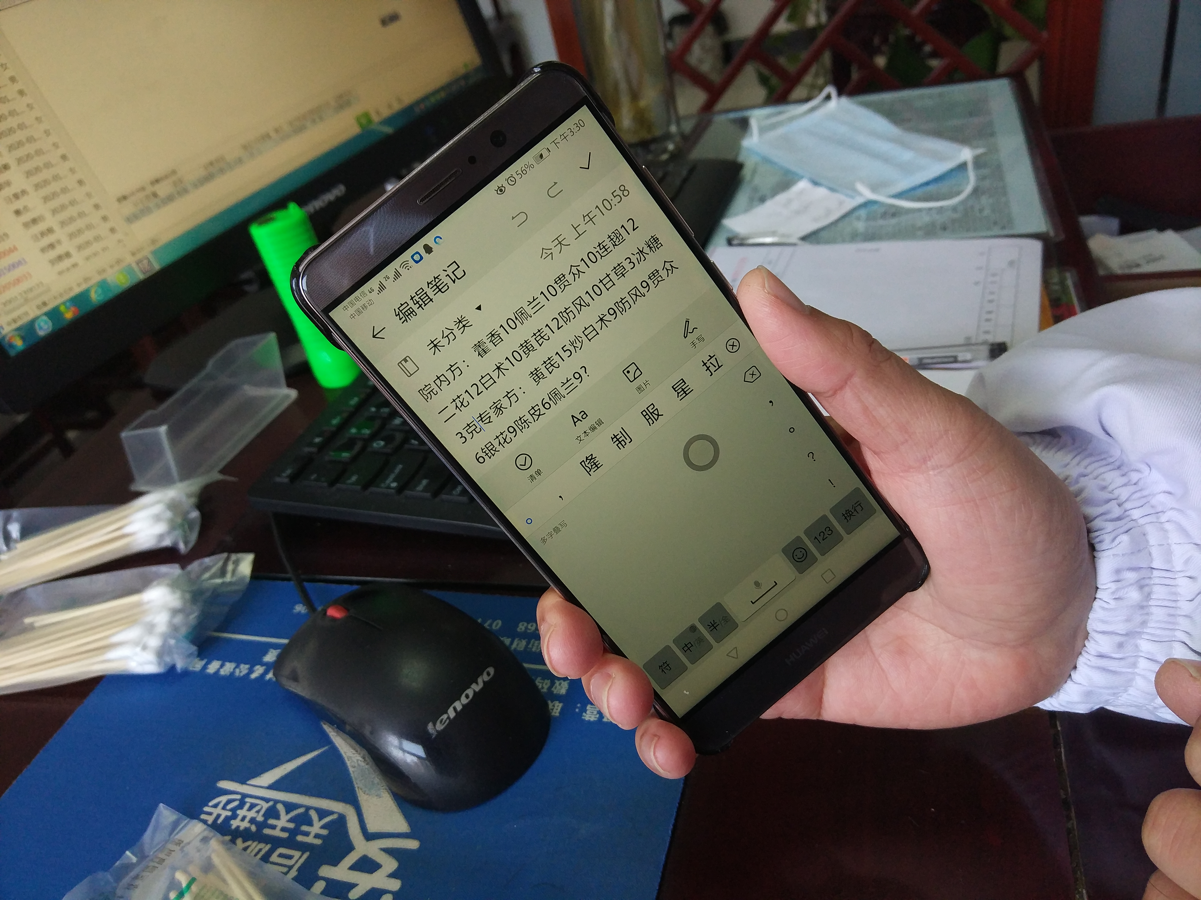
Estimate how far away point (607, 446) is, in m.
0.192
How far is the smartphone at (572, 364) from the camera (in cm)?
19.6
